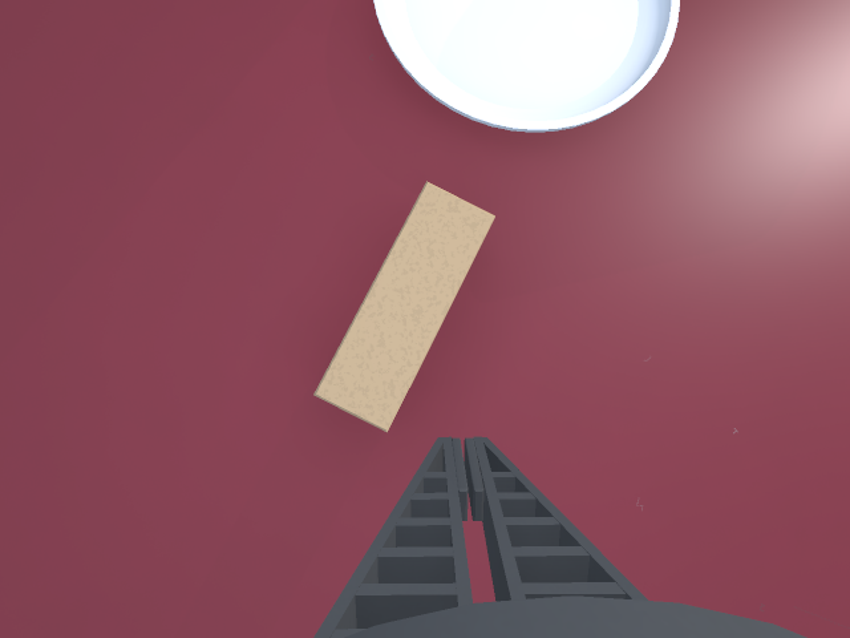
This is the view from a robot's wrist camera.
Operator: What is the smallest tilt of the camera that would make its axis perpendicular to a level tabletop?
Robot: about 8°
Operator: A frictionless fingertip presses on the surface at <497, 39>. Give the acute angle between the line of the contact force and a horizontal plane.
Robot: about 90°
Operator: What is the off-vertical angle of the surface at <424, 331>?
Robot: about 90°
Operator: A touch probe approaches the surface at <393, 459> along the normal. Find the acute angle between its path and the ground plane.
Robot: about 90°
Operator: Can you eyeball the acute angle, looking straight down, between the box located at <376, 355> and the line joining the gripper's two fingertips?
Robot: about 63°
